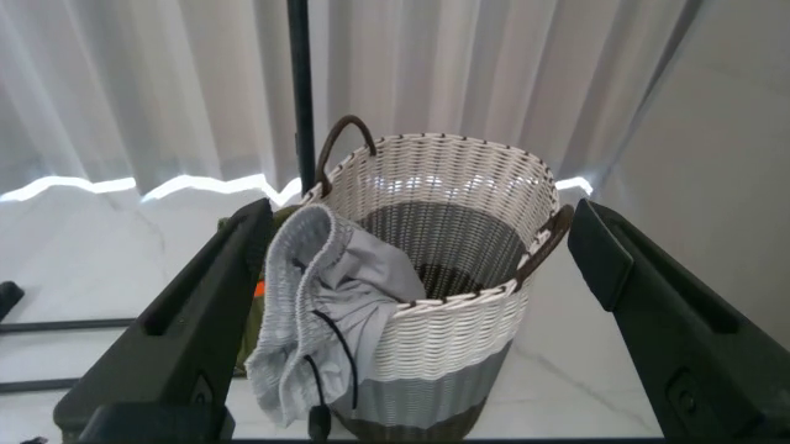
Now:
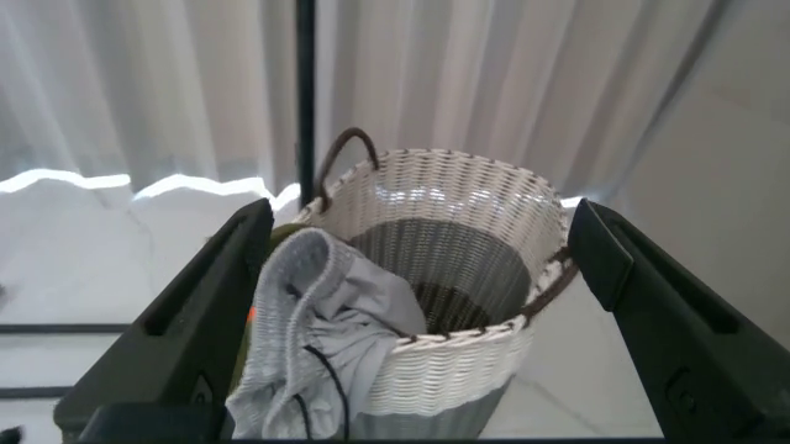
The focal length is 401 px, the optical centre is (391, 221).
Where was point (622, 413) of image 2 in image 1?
[621, 381]
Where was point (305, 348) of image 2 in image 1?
[313, 312]
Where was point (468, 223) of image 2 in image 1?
[465, 204]
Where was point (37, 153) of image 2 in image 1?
[46, 161]
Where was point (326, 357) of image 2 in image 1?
[333, 321]
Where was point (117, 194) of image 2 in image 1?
[126, 196]
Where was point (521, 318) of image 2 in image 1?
[513, 282]
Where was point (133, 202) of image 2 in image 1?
[142, 204]
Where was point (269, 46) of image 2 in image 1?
[264, 44]
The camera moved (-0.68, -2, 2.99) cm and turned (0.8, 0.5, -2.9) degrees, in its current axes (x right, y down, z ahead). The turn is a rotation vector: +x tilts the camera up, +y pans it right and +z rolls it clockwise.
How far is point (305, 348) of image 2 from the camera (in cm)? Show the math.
Match in image 1: (313, 312)
Lens distortion: small
Corrected for the turn = (313, 312) rotated by (-0.8, -0.5, 2.9) degrees = (304, 314)
Parallax in y = 314 − 348 = -34 px
Pixels from centre = 314 − 221 = 93 px
Depth = (focal length × move down − pixels from centre × move ahead) ÷ parallax = (401 × (-2) − 93 × 2.99) ÷ (-34) = (-802 − 278.07) ÷ (-34) = -1080.07 ÷ (-34) = 31.8 cm
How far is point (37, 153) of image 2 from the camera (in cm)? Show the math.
Match in image 1: (46, 161)
Lens distortion: small
Corrected for the turn = (46, 161) rotated by (-0.8, -0.5, 2.9) degrees = (44, 149)
Parallax in x = 44 − 37 = 7 px, too small to triangulate
Depth ≈ 122.5 cm
